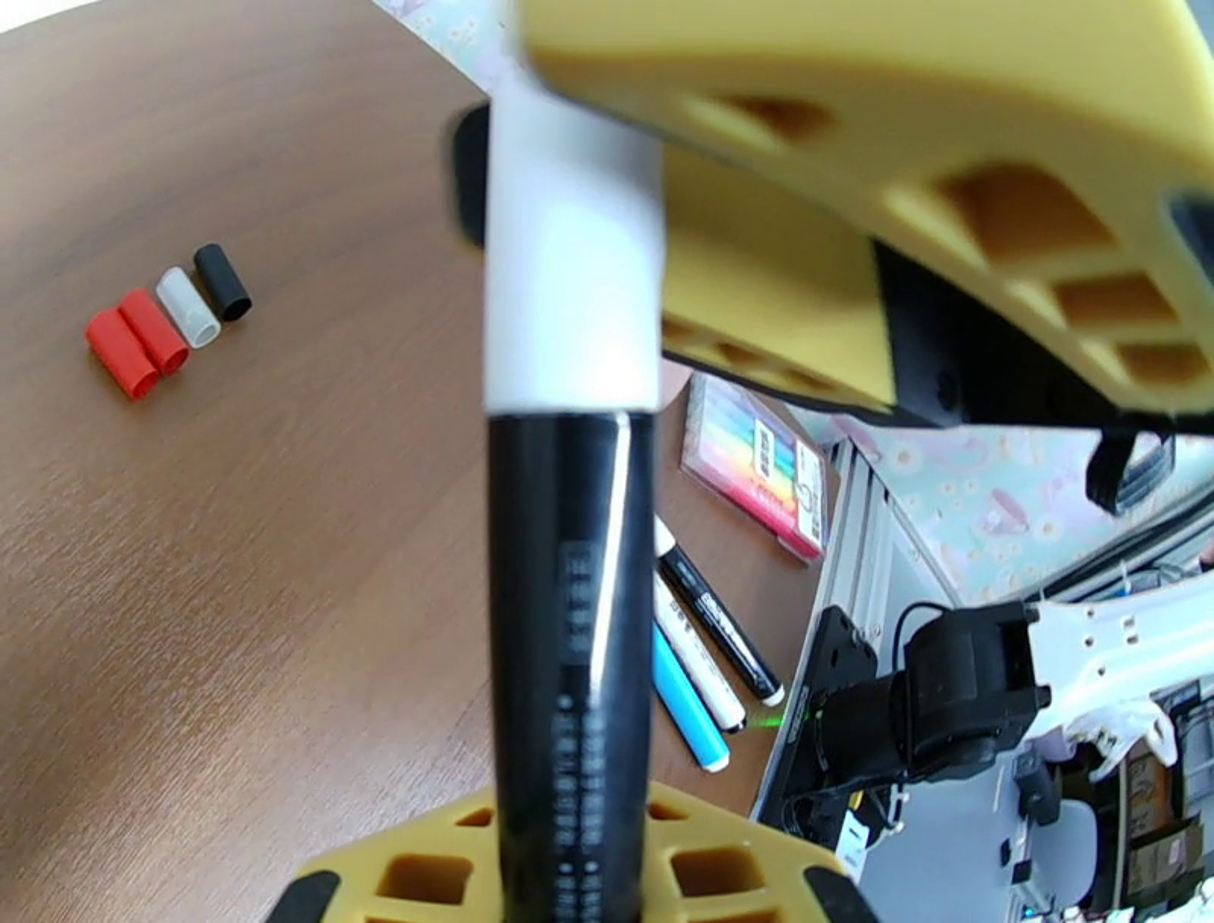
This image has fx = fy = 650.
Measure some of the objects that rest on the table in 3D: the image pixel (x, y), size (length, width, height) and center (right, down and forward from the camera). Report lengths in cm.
red marker cap: [108, 334], [4.1, 1.5, 1.6], [-18.6, -4.1, 18.8] cm
red marker cap: [166, 348], [4.1, 1.5, 1.7], [-18.0, -5.1, 20.0] cm

